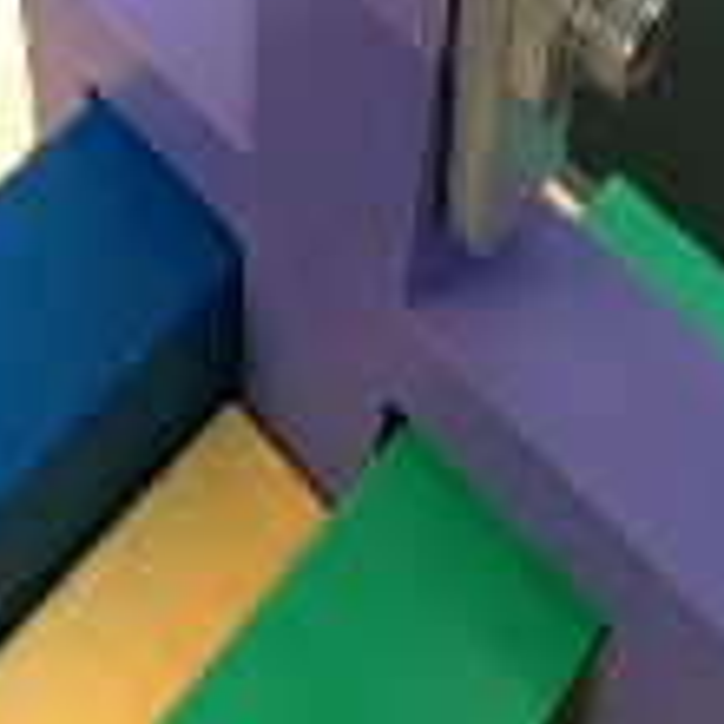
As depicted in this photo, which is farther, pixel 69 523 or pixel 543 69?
pixel 69 523

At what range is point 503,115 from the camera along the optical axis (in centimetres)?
12.2

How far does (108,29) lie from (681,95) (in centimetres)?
16.7

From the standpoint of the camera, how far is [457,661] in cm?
14.5

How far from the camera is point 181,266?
16.8cm

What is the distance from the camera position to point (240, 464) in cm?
18.4

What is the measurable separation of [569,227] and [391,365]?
0.103 ft

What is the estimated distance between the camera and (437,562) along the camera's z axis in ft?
0.49

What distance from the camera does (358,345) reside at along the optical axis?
0.16 metres

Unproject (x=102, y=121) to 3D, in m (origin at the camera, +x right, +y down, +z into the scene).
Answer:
(-0.046, -0.032, 0.180)

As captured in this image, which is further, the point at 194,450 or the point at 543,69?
the point at 194,450

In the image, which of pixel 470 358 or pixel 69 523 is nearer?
pixel 470 358

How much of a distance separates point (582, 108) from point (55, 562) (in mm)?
187

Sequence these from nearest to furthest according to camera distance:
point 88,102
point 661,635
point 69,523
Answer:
point 661,635
point 69,523
point 88,102

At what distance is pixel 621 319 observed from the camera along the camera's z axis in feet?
0.49

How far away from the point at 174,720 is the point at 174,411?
0.05 metres

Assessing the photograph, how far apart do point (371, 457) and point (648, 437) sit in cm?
4.9

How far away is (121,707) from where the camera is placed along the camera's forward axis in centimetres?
16.3

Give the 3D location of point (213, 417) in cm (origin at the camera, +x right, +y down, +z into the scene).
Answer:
(-2.7, 0.8, 18.9)

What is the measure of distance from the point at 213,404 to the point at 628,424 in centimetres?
8.0

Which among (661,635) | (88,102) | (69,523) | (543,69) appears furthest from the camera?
(88,102)

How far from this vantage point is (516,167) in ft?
0.43

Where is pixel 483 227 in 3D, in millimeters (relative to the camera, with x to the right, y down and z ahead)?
(16, -13, 133)
